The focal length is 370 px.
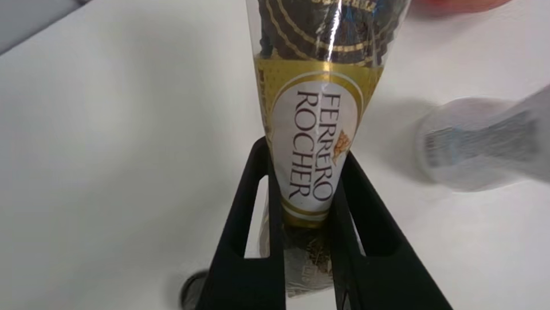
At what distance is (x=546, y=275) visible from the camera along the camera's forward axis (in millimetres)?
227

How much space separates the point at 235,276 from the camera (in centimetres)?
7.5

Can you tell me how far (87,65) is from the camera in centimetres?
22.6

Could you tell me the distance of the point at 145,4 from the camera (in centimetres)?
22.9

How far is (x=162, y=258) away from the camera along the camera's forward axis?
219mm

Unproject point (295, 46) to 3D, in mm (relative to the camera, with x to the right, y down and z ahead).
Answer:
(4, -23, 78)

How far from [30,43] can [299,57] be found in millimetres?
221

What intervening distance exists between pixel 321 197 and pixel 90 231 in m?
0.18

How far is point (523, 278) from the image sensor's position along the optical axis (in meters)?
0.23

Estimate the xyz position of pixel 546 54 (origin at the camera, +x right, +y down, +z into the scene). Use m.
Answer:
(0.172, -0.064, 0.236)

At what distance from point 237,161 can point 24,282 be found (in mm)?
147

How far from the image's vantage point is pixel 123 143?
22.3 cm

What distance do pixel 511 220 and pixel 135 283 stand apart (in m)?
0.23

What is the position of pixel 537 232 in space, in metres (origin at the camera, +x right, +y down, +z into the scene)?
(0.162, 0.047, 0.228)

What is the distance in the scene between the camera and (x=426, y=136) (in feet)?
0.71

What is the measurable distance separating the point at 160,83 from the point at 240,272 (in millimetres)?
177

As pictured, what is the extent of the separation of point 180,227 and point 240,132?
0.222 ft

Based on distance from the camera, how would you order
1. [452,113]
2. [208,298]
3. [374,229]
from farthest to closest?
[452,113] > [374,229] > [208,298]

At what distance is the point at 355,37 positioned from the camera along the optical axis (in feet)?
0.25

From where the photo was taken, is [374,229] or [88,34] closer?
[374,229]

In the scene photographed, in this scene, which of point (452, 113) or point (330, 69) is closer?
point (330, 69)

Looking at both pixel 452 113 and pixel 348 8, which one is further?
pixel 452 113

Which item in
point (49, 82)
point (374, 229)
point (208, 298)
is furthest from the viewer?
point (49, 82)
